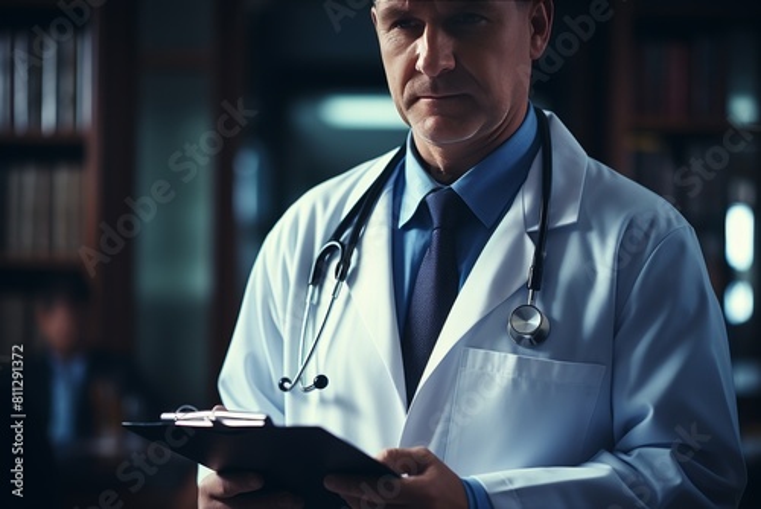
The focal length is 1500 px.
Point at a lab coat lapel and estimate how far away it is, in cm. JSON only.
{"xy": [516, 243], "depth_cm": 152.0}
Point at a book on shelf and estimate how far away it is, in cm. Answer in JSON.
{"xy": [20, 81], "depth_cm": 323.8}
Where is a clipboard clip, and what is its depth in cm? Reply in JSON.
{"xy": [216, 418], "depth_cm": 134.7}
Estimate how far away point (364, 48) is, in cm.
427.9
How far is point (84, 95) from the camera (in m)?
3.253
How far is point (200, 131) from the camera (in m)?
3.338
